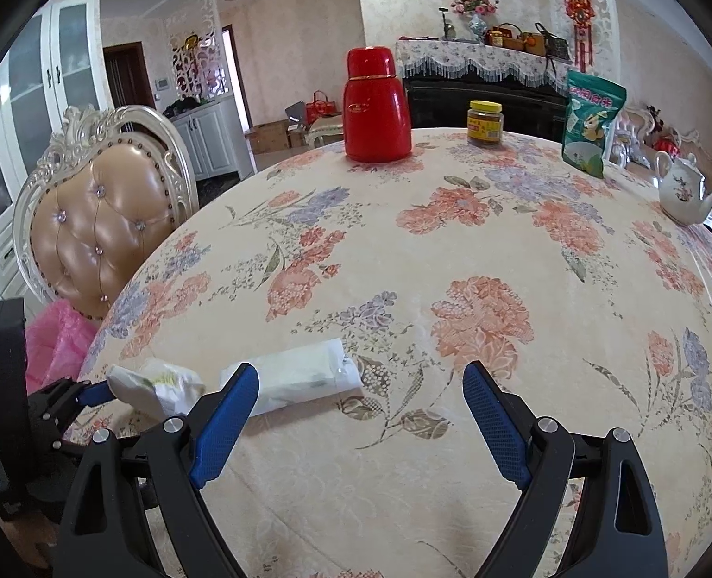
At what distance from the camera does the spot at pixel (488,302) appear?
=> Roughly 23.6 cm.
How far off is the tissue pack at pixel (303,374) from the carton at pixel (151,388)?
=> Close to 11.0 cm.
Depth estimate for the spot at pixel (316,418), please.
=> It's roughly 18.0 cm from the lens.
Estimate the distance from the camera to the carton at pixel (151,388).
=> 14.9 cm from the camera.
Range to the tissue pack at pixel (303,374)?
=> 18.0 cm or so.
